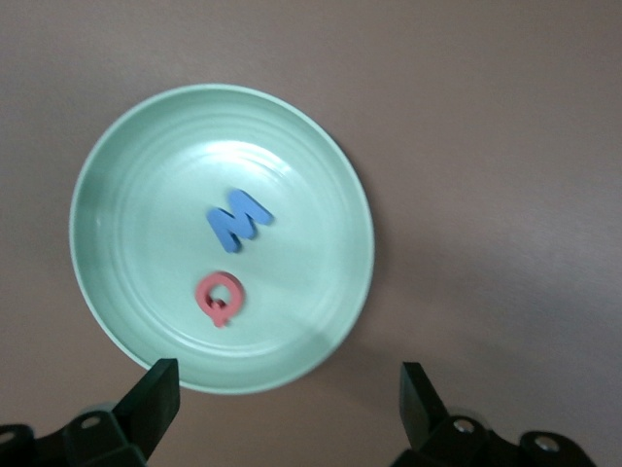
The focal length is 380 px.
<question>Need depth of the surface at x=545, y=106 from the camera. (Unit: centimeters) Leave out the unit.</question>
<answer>23.3</answer>
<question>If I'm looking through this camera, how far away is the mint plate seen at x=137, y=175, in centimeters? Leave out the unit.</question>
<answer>25.4</answer>
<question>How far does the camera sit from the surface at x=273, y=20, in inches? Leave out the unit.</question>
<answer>9.5</answer>
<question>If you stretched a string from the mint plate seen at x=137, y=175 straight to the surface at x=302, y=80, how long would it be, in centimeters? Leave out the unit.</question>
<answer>12.8</answer>
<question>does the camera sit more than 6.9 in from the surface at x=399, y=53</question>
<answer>yep</answer>
